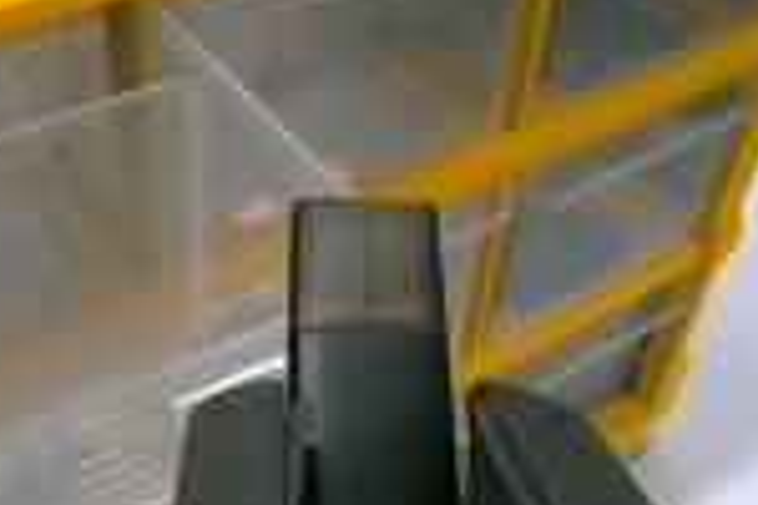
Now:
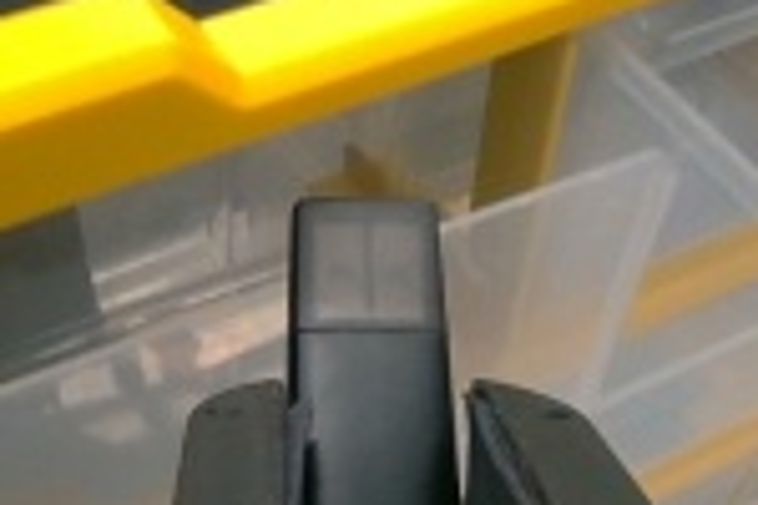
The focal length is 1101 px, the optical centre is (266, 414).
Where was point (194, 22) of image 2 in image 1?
out of view
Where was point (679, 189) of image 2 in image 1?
[206, 106]
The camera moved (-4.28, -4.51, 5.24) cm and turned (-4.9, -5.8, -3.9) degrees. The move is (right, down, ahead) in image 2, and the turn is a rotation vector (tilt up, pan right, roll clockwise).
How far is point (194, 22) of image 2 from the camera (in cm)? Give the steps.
In image 1: out of view, so can't triangulate
Depth by eye ≈ 13.9 cm
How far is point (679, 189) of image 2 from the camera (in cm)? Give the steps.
In image 1: (206, 106)
Lens distortion: small
Corrected for the turn = (206, 106) rotated by (4.9, 5.8, 3.9) degrees = (342, 2)
Parallax in x = 342 - 679 = -337 px
Pixels from centre = 342 - 266 = 76 px
Depth = (focal length * move right - pixels from centre * move ahead) / parallax = (1101 * (-4.28) - 76 * 5.24) / (-337) = (-4712.28 - 398.24) / (-337) = -5110.52 / (-337) = 15.2 cm
